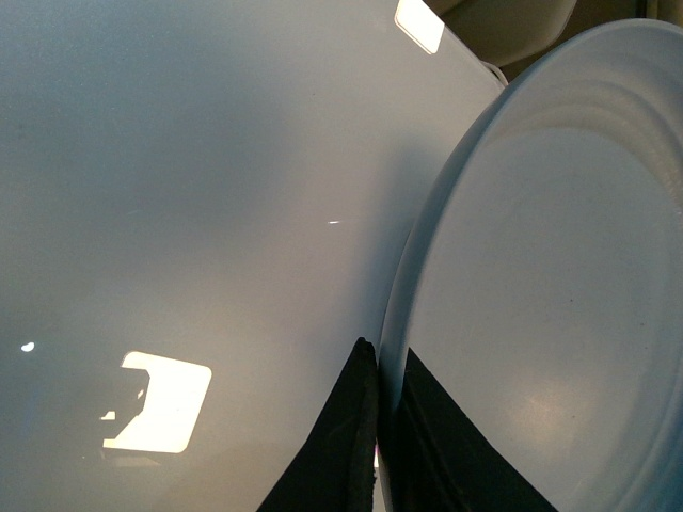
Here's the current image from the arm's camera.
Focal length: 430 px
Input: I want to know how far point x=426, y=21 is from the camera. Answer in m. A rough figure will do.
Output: Approximately 0.52 m
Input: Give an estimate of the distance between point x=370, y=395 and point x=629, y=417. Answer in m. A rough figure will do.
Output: Approximately 0.15 m
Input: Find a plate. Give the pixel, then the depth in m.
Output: x=545, y=288, 0.14 m
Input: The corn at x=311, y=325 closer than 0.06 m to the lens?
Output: Can't see any corn
